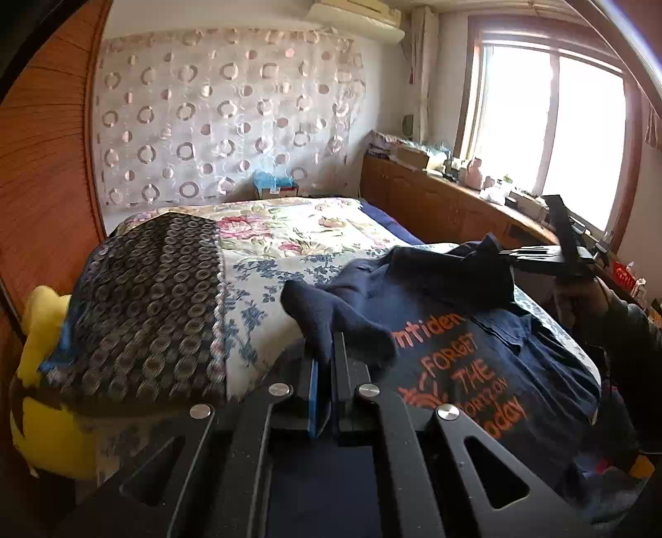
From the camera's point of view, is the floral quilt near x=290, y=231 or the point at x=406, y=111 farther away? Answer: the point at x=406, y=111
